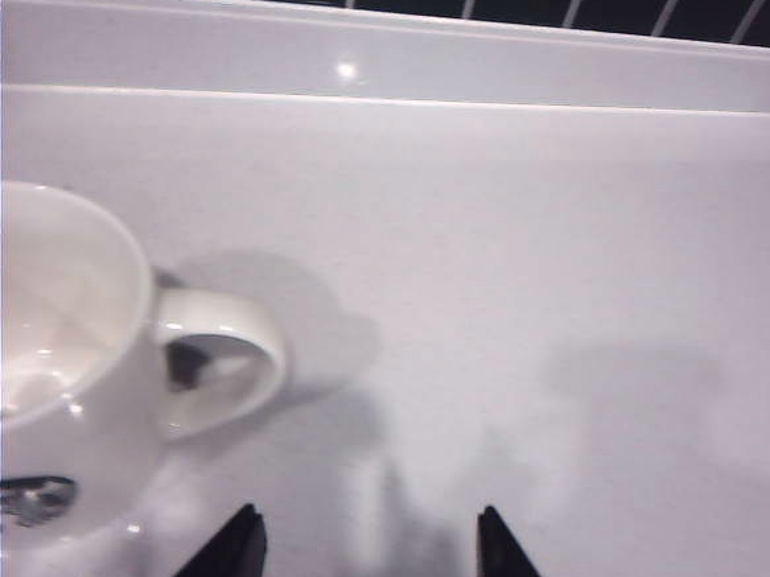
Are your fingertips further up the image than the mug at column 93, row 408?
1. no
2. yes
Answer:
1
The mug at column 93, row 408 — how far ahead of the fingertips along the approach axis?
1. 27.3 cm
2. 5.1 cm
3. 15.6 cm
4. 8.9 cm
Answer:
2
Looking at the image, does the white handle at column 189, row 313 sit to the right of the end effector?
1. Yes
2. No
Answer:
2
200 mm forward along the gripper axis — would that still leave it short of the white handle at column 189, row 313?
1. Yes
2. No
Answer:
2
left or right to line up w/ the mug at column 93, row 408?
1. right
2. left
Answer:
2
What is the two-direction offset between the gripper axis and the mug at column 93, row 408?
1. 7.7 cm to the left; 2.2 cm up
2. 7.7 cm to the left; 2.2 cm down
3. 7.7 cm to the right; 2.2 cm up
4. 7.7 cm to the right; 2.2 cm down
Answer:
2
